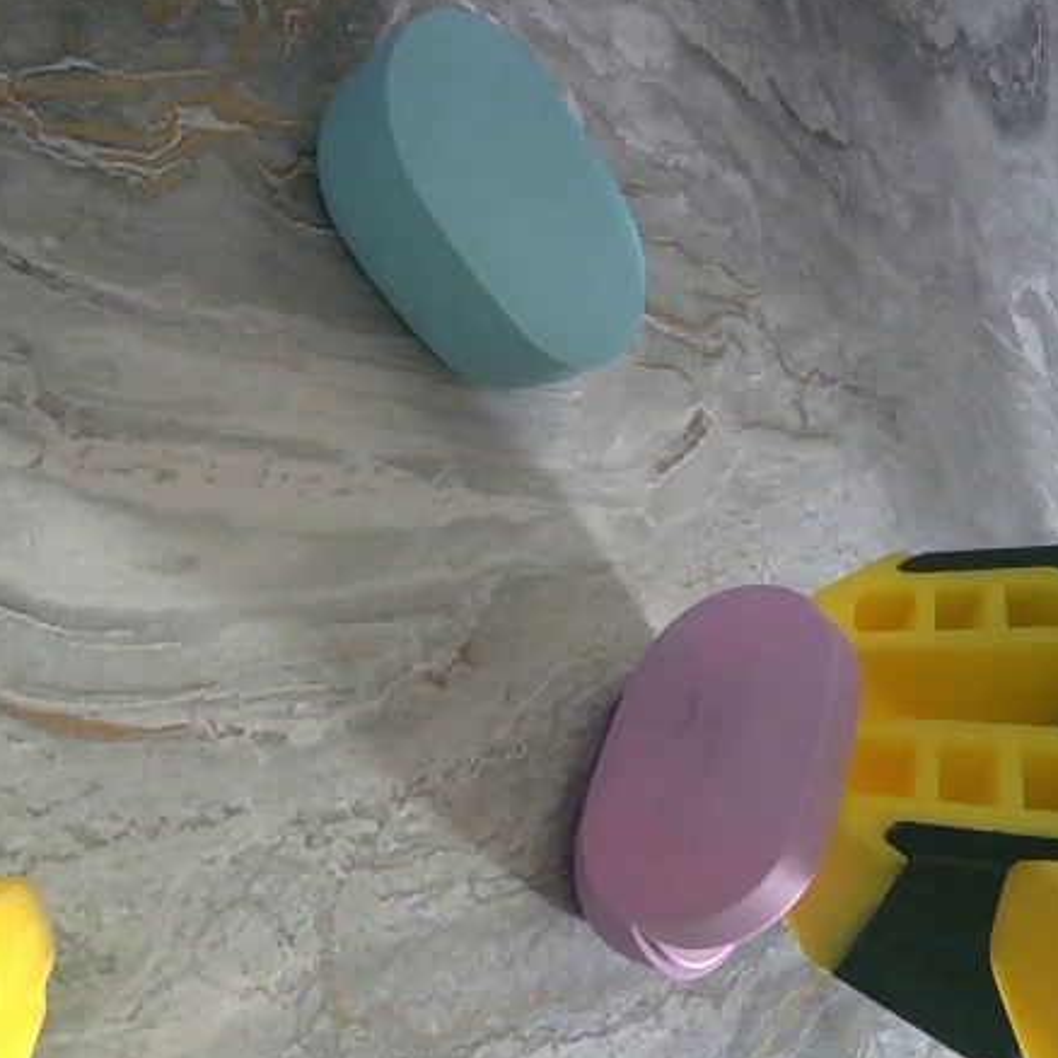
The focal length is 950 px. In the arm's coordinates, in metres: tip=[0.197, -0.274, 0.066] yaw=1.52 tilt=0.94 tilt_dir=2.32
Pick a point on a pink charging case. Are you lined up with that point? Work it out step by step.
Pink charging case: pixel (721, 769)
Spot straight below the gripper: (253, 866)
Gap right in the picture ≈ 0.057 m
Gap up in the picture ≈ 0.013 m
Picture right, in the arm's axes = (cos(yaw), sin(yaw)) = (cos(1.52), sin(1.52)) = (0.051, 0.999)
Picture up, in the arm's axes = (-sin(yaw), cos(yaw)) = (-0.999, 0.051)
Move = gap right * picture right + gap up * picture up = 0.057 * (0.051, 0.999) + 0.013 * (-0.999, 0.051) = (-0.010, 0.058) m
Goal = tip + move = (0.197, -0.274) + (-0.010, 0.058) = (0.187, -0.216) m
Length of the move = sqrt((-0.010)^2 + 0.058^2) = 0.059 m
Lined up (within 0.02 m)? 0.059 >= 0.02, so no
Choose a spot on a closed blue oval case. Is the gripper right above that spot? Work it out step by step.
Closed blue oval case: pixel (479, 201)
Spot straight below the gripper: (253, 866)
Gap right in the picture ≈ 0.015 m
Gap up in the picture ≈ 0.094 m
Picture right, in the arm's axes = (cos(yaw), sin(yaw)) = (cos(1.52), sin(1.52)) = (0.051, 0.999)
Picture up, in the arm's axes = (-sin(yaw), cos(yaw)) = (-0.999, 0.051)
Move = gap right * picture right + gap up * picture up = 0.015 * (0.051, 0.999) + 0.094 * (-0.999, 0.051) = (-0.093, 0.020) m
Goal = tip + move = (0.197, -0.274) + (-0.093, 0.020) = (0.104, -0.254) m
Length of the move = sqrt((-0.093)^2 + 0.020^2) = 0.095 m
Lined up (within 0.02 m)? 0.095 >= 0.02, so no
